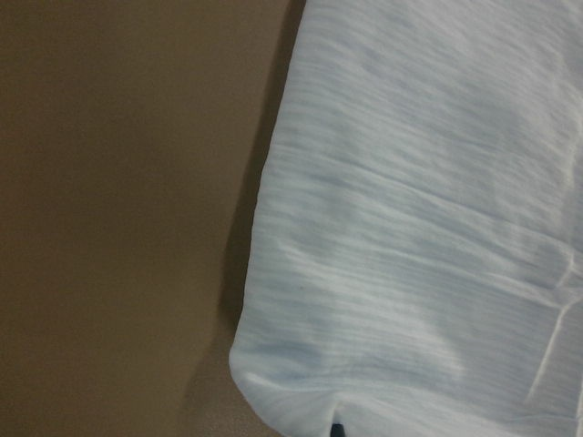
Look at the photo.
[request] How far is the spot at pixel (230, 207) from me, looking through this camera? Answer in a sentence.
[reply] In this image, the depth of the spot at pixel (230, 207) is roughly 0.173 m.
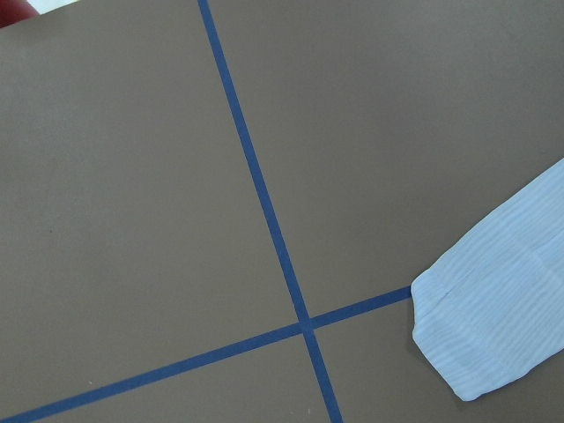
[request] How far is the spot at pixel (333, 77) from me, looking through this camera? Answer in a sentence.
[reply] In this image, the depth of the spot at pixel (333, 77) is roughly 0.400 m.
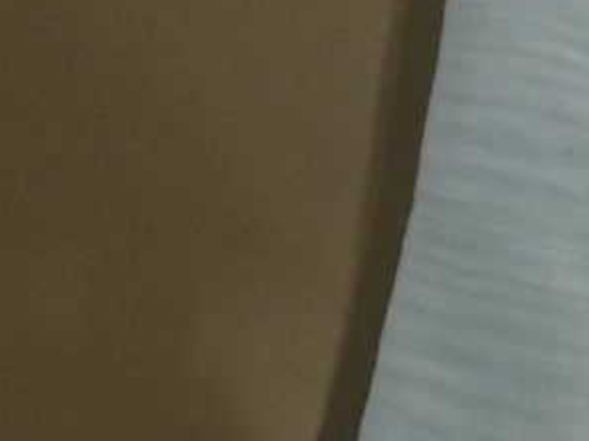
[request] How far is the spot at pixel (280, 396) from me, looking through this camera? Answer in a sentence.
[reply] In this image, the depth of the spot at pixel (280, 396) is roughly 0.150 m.
